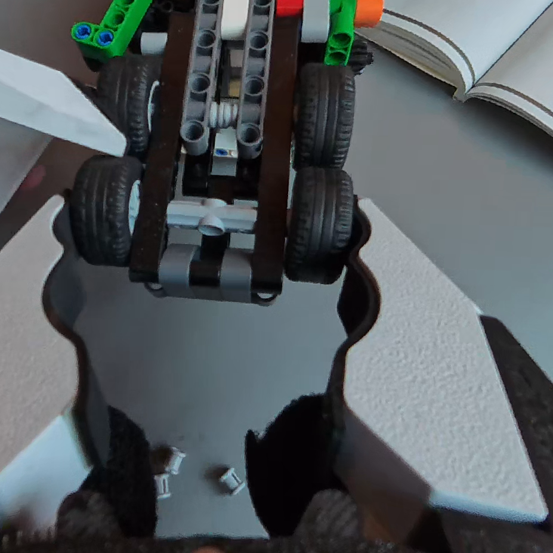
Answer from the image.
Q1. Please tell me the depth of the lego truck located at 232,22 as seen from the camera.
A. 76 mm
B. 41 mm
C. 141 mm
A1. C. 141 mm

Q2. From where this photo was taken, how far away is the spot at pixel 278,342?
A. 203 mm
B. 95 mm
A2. A. 203 mm

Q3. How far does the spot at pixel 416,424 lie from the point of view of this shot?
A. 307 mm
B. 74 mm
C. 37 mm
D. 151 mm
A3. B. 74 mm

